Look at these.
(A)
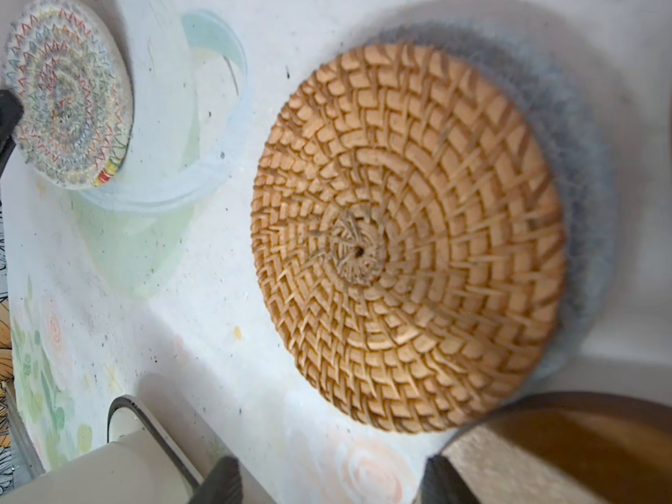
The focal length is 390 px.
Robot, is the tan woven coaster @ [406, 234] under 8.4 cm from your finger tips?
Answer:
Yes
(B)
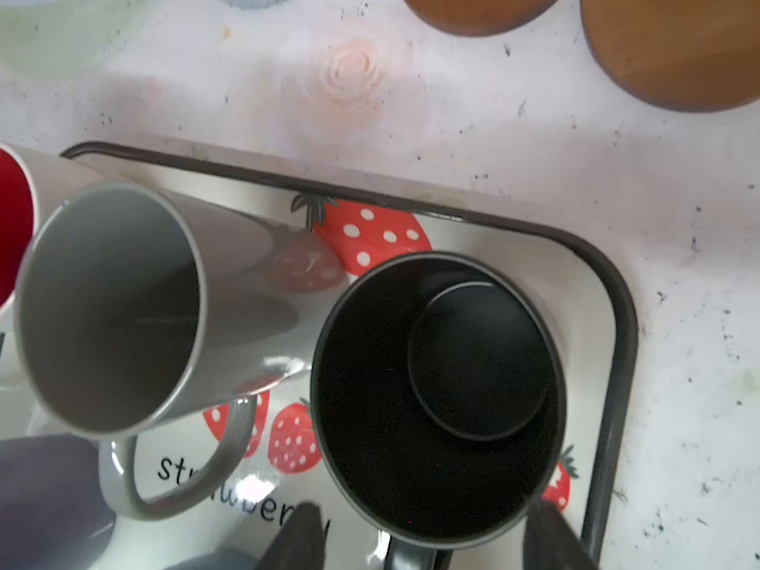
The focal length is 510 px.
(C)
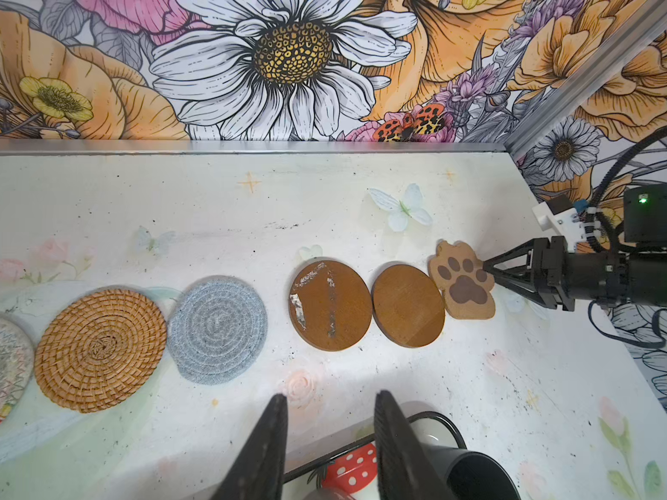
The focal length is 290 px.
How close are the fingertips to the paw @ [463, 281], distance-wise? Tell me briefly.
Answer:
The paw @ [463, 281] lies roughly 40.8 cm from the fingertips.
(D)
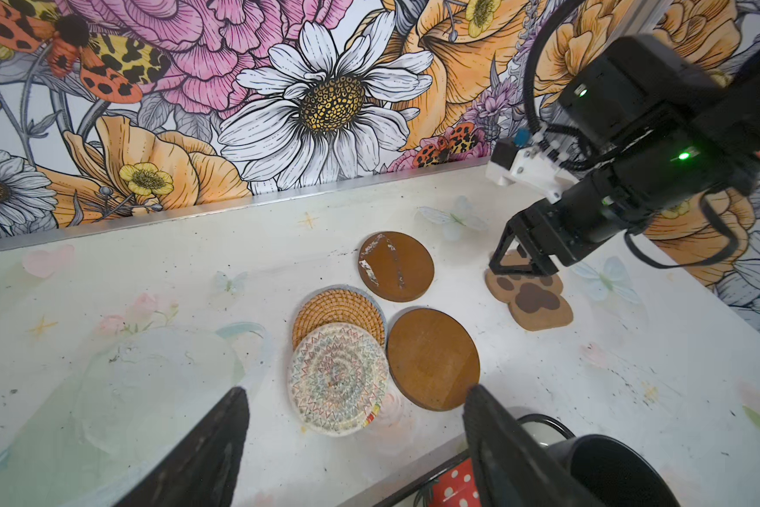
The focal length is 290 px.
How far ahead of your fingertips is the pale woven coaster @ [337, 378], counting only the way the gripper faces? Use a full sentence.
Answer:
The along-axis distance from the fingertips to the pale woven coaster @ [337, 378] works out to 15.3 cm.
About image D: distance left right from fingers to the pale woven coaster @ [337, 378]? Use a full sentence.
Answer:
The left/right displacement of the pale woven coaster @ [337, 378] relative to the tool tip is 1.9 cm to the left.
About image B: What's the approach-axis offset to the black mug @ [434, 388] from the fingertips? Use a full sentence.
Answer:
Moving straight along its axis, the tool tip reaches the level of the black mug @ [434, 388] after 12.3 cm.
